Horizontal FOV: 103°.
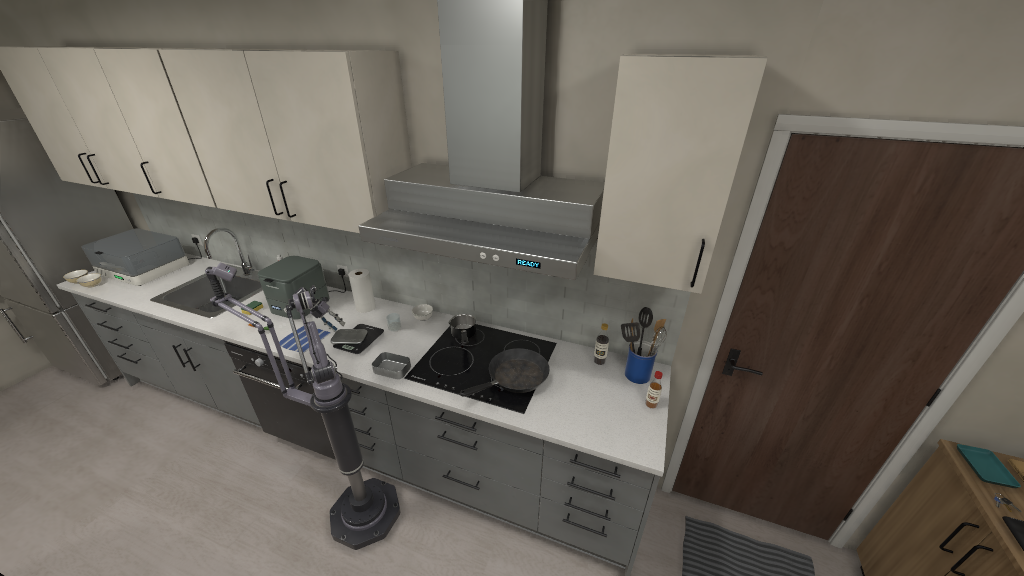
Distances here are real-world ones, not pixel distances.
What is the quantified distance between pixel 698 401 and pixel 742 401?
0.19 m

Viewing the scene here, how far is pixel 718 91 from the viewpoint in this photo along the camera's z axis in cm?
113.3

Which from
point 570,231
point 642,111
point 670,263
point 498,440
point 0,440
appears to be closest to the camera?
point 642,111

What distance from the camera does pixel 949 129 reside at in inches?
48.60

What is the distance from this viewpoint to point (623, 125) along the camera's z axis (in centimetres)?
126.0

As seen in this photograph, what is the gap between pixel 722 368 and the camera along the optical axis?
74.92 inches

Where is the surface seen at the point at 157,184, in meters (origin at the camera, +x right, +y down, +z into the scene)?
(-1.922, -0.561, 2.224)

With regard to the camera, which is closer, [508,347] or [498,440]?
[498,440]

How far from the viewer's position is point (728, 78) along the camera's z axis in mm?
1112

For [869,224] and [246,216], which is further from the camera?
[246,216]

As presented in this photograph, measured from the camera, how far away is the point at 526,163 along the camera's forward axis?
5.142ft

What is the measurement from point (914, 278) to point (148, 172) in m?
3.52

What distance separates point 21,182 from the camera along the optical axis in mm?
2487

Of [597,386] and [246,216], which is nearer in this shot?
[597,386]

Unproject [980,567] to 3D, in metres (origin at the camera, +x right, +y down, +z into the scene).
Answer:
(1.548, 0.924, 1.356)

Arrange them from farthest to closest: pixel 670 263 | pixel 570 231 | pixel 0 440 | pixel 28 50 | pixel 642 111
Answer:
pixel 0 440
pixel 28 50
pixel 570 231
pixel 670 263
pixel 642 111

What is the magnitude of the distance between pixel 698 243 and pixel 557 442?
91.5 centimetres

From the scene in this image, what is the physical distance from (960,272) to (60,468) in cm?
458.0

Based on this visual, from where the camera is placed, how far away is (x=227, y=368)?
2.41m

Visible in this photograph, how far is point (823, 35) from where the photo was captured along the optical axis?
124.6 cm

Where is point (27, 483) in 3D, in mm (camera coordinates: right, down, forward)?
(-2856, 1152, 2418)

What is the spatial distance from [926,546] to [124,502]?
3.88 meters

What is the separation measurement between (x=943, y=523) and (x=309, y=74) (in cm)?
293.1
